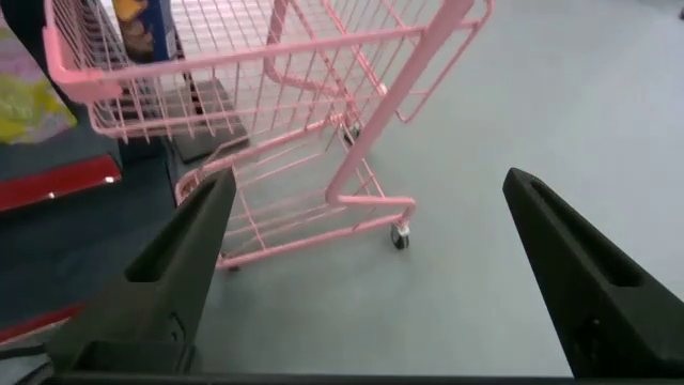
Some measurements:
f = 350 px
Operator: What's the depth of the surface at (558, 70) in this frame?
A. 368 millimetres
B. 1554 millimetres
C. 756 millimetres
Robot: B. 1554 millimetres
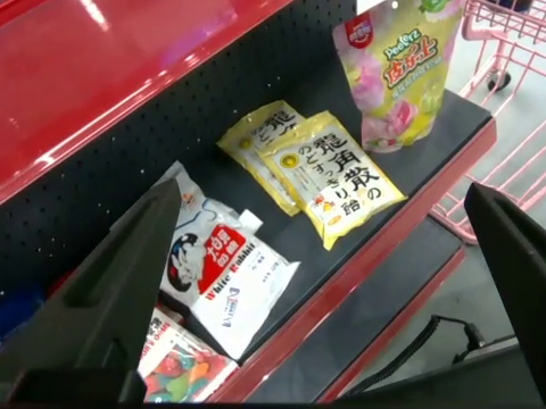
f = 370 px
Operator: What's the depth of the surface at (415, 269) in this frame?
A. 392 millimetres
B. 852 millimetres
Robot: B. 852 millimetres
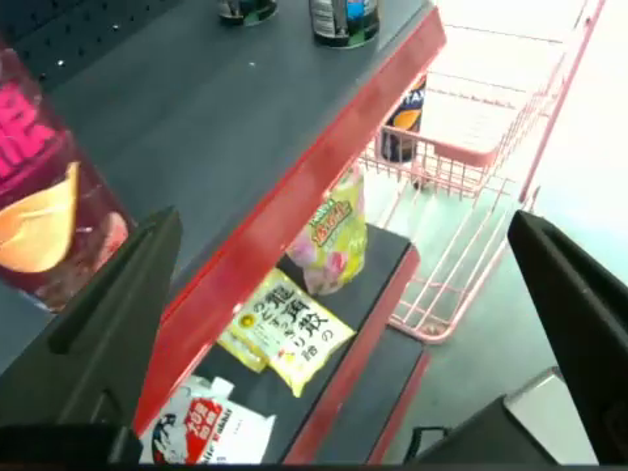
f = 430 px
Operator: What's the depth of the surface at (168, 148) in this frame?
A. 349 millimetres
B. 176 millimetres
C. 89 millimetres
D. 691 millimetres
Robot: A. 349 millimetres
